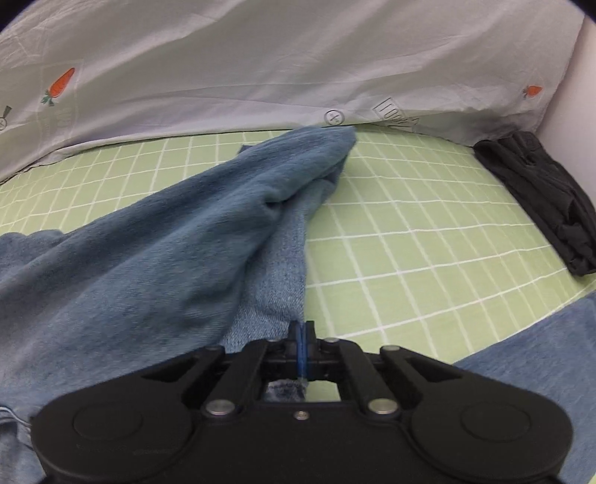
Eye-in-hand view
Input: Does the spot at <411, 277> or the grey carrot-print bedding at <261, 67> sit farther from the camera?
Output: grey carrot-print bedding at <261, 67>
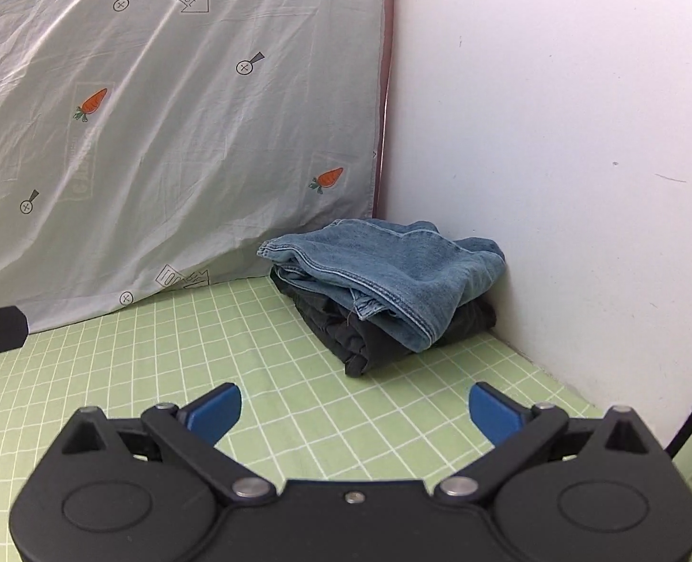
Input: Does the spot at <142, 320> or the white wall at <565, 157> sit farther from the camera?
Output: spot at <142, 320>
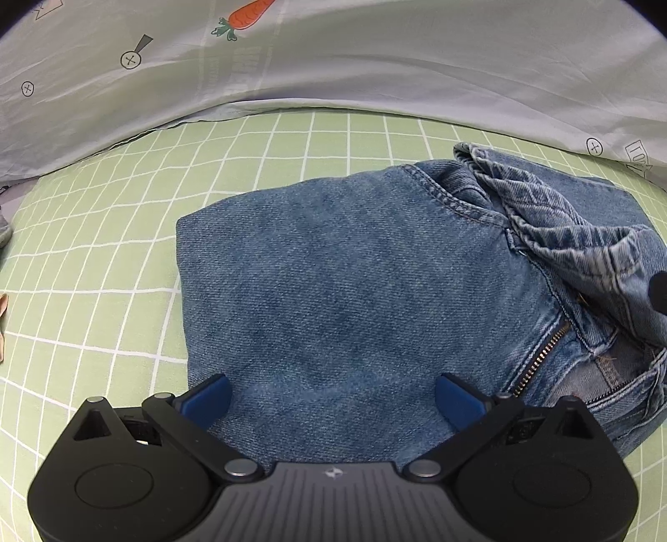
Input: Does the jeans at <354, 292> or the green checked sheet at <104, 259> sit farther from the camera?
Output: green checked sheet
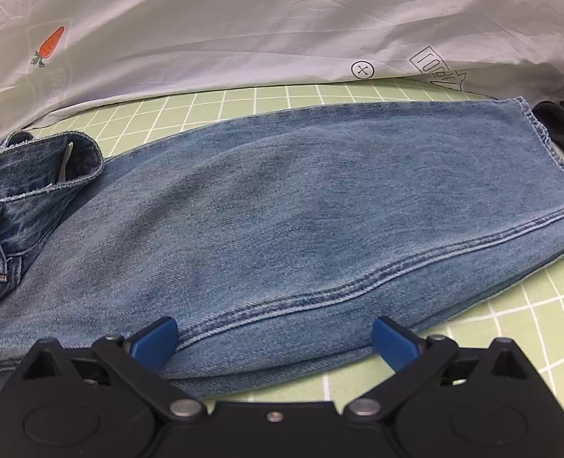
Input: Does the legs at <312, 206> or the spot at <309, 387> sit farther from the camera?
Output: legs at <312, 206>
